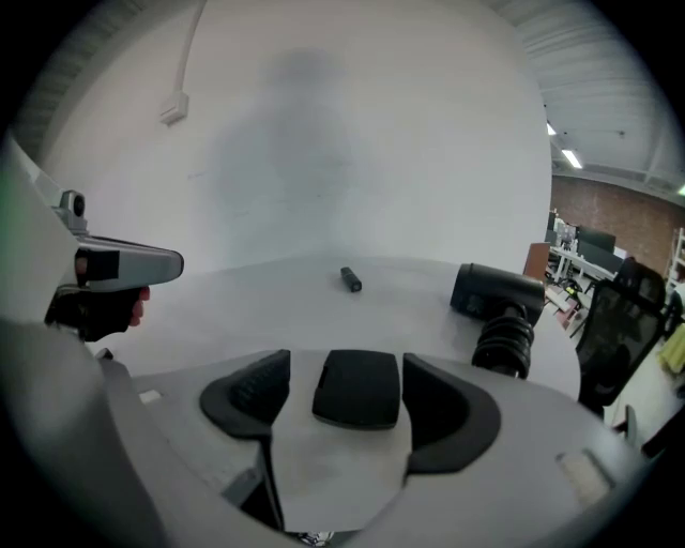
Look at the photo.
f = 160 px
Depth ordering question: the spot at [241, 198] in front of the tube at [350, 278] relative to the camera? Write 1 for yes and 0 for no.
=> 0
